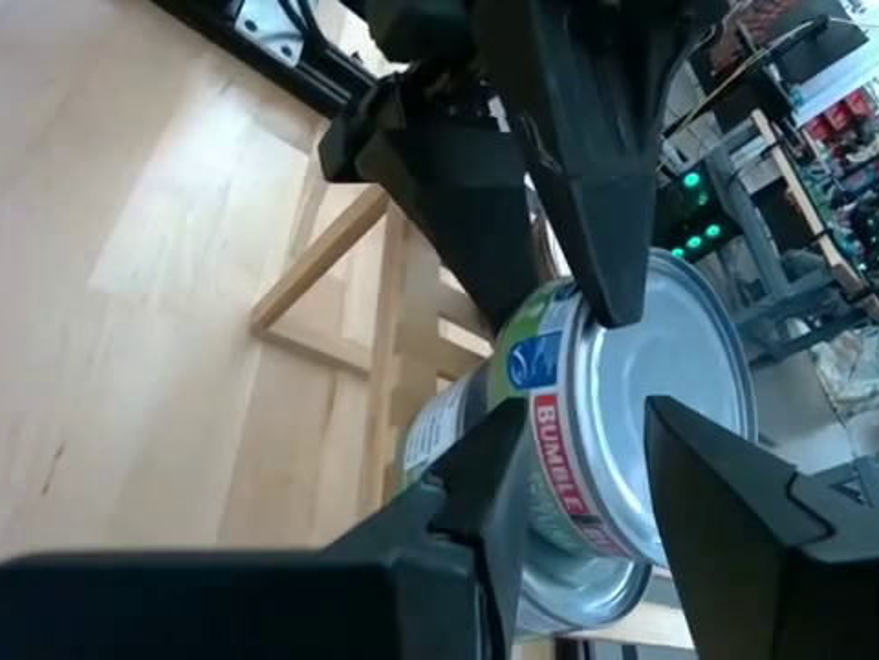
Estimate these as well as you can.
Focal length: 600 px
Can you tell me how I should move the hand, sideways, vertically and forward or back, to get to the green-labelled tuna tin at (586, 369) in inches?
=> right: 0.2, then up: 0.0, then forward: 1.1
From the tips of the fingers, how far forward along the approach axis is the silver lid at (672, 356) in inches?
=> 1.9
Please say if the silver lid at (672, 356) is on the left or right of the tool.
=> right
